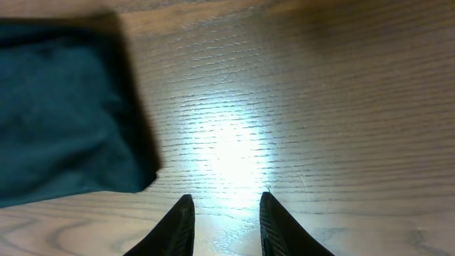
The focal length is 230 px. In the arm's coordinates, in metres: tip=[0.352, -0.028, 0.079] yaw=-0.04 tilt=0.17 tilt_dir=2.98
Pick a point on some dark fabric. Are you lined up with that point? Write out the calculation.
Dark fabric: at (76, 148)
Spot straight below the gripper: (246, 125)
Error right in the image ≈ -0.162 m
Error up in the image ≈ -0.036 m
Image right, in the arm's axes = (cos(yaw), sin(yaw)) = (cos(-0.04), sin(-0.04)) = (0.999, -0.040)
Image up, in the arm's axes = (-sin(yaw), cos(yaw)) = (0.040, 0.999)
Move = error right × image right + error up × image up = -0.162 × (0.999, -0.040) + (-0.036) × (0.040, 0.999) = (-0.163, -0.029) m
Target = tip + move = (0.352, -0.028) + (-0.163, -0.029) = (0.189, -0.057) m
Distance to move = √((-0.163)² + (-0.029)²) = 0.166 m
Lined up (within 0.02 m)? 0.166 ≥ 0.02, so no
